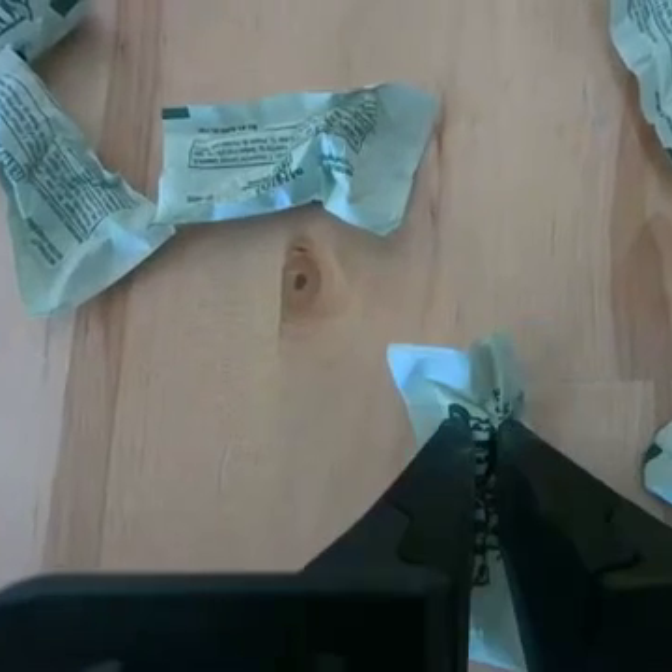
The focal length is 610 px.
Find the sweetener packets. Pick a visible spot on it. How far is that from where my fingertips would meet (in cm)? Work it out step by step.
Where the fingertips would meet: at (485, 447), depth ≈ 11.0 cm
Sweetener packets: at (290, 150), depth ≈ 11.8 cm
Forward = object depth - fingertip depth = 11.8 - 11.0 = 0.8 cm
Right of the fingertips ≈ -3.7 cm
Down from the fingertips ≈ -5.7 cm
Total distance = sqrt(forward^2 + right^2 + down^2) = sqrt(0.8^2 + (-3.7)^2 + (-5.7)^2) = 6.8 cm
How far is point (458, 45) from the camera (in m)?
0.127
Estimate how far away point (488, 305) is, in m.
0.116
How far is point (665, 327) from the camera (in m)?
0.112
